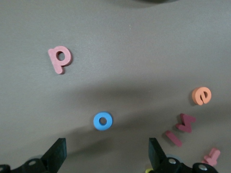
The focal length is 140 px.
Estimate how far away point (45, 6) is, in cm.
17.1
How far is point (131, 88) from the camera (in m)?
0.193
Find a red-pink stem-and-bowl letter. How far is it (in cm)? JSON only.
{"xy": [60, 59], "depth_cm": 17.7}
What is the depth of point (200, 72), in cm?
20.3
